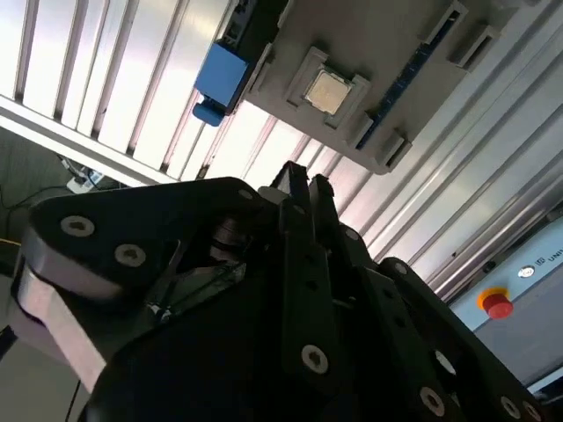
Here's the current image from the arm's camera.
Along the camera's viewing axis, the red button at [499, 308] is 40.3 centimetres out.
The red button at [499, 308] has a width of 3.0 centimetres.
